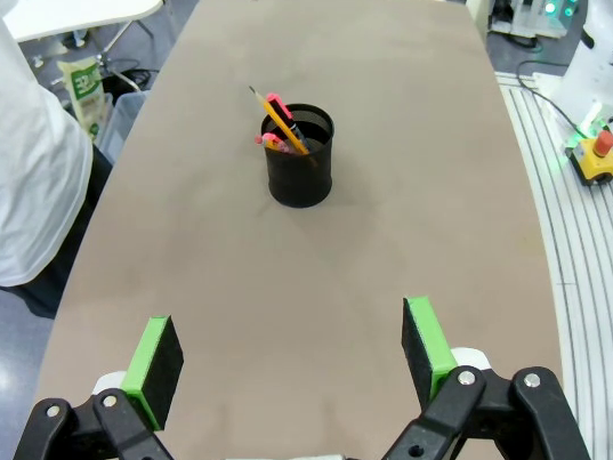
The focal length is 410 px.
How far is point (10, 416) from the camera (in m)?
1.21
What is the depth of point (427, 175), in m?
0.53
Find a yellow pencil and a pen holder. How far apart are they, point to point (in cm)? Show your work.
Yellow pencil: pixel (296, 142), depth ~ 45.1 cm
Pen holder: pixel (300, 182), depth ~ 47.6 cm
Difference in the image plane ~ 4.3 cm
Depth difference = 47.6 - 45.1 = 2.5 cm
Straight-line distance = sqrt(difference in the image plane**2 + depth difference**2) = sqrt(4.3**2 + 2.5**2) = 5.0 cm
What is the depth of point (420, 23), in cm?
75.2
